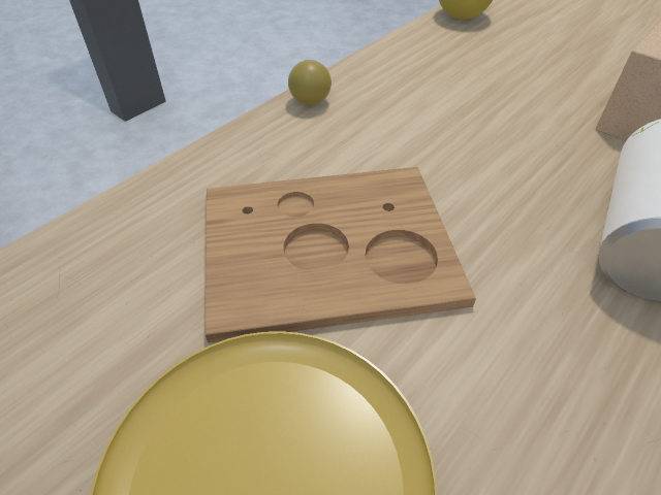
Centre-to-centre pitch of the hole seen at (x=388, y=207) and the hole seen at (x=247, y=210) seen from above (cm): 10
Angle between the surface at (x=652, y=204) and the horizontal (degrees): 34
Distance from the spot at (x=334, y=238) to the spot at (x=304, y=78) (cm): 17
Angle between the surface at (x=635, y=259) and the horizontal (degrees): 90
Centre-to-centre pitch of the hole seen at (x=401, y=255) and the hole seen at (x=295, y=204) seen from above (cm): 9
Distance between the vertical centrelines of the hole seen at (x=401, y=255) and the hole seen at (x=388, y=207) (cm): 5
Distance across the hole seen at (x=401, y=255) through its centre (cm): 5
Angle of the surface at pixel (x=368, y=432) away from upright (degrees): 90
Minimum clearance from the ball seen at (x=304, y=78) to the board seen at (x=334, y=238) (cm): 10
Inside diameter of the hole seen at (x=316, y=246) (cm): 4
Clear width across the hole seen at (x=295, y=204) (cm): 3
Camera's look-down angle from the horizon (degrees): 48
